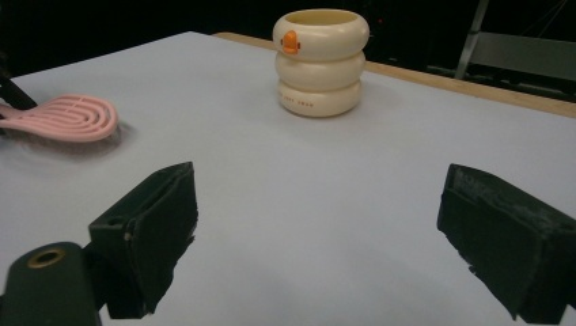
Query: How far is pixel x=492, y=90 from me, looking through this camera? No need to be exact. Tell me briefly.
Result: About 43 cm from the camera.
Query: distance camera pixel x=523, y=218
No need to be exact. Tell me briefly.
Result: Roughly 6 cm from the viewpoint.
Query: what is distance of the brush located at x=67, y=117 to the camera
No need to be exact. Tell me briefly.
Result: Around 30 cm.
Query: Depth ordering question: pixel x=41, y=310 in front of the cup located at x=321, y=61 relative to the camera? Yes or no?
Result: Yes.
